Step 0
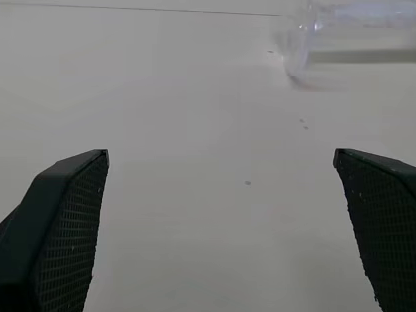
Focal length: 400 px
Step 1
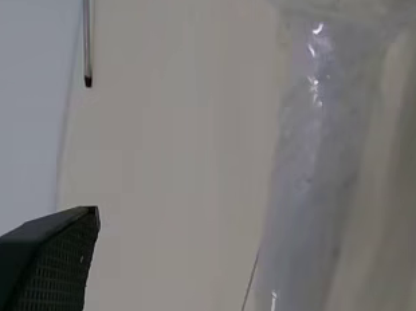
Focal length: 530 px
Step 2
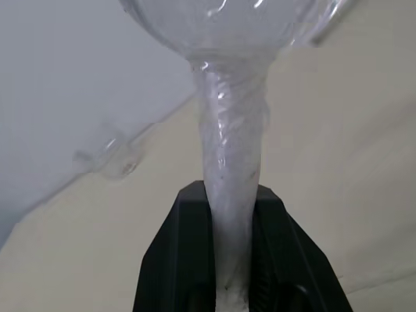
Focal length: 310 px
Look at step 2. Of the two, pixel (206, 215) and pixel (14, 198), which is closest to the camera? Should be pixel (206, 215).
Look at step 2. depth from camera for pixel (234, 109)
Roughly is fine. The depth is 68 millimetres.
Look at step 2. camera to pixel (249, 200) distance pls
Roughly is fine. Close to 71 millimetres.
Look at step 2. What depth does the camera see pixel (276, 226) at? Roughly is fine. Somewhere near 68 millimetres.
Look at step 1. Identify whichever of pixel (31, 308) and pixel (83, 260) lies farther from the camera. Pixel (83, 260), by depth.
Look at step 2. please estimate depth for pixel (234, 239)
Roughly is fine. Maybe 71 millimetres.
